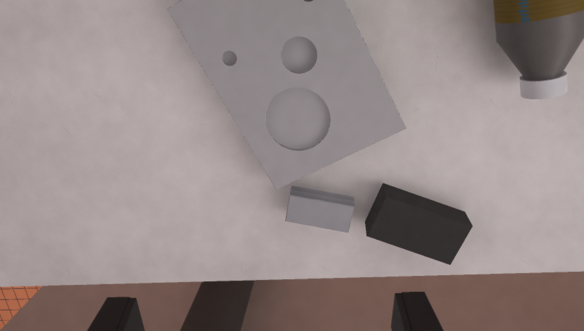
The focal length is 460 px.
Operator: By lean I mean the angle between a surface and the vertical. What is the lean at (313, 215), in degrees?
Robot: 90
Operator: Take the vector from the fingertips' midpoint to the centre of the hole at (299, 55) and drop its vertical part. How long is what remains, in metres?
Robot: 0.040
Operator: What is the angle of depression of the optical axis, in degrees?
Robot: 67
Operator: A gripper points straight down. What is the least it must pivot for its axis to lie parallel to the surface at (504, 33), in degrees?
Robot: 19
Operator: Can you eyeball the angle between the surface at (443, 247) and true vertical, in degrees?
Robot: 90
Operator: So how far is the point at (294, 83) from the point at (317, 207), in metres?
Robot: 0.111
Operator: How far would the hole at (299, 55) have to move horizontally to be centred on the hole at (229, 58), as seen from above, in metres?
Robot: 0.053
